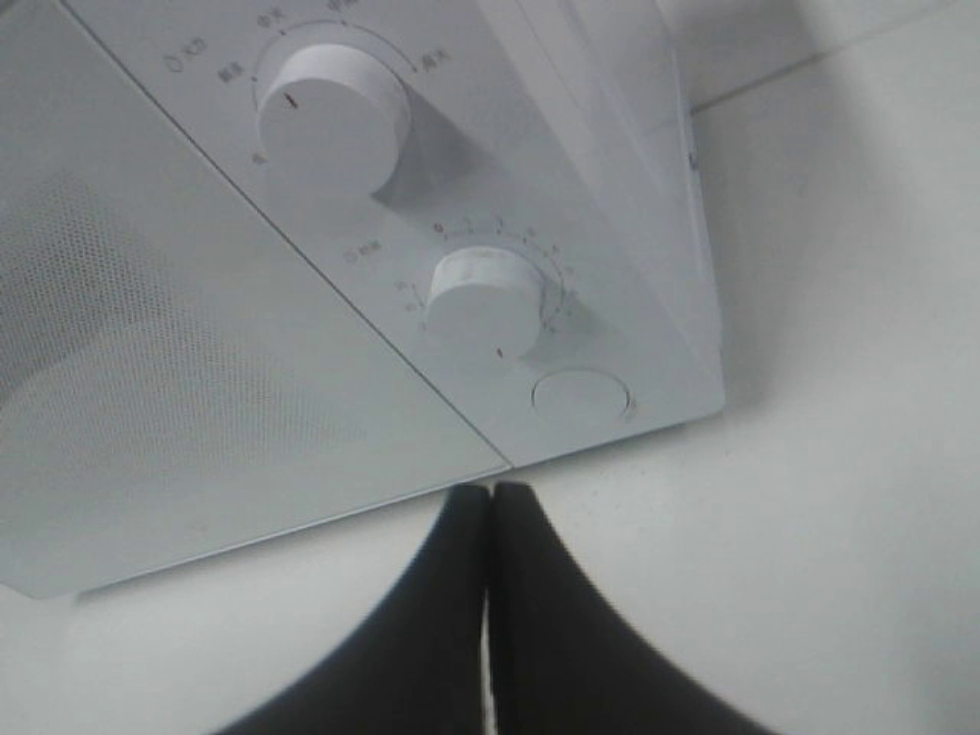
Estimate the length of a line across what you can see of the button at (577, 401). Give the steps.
Actual size ≈ 3.7 cm
Endpoints: (532, 401), (631, 401)
Apparent size = 631 − 532 = 99 px
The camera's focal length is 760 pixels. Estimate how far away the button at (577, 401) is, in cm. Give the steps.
Distance = focal length × actual size / apparent size = 760 × 3.7 / 99 = 28.4 cm
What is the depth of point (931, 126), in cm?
33.9
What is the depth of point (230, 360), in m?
0.28
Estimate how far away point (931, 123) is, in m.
0.34
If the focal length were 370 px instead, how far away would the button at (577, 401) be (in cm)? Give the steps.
Distance = focal length × actual size / apparent size = 370 × 3.7 / 99 = 13.8 cm
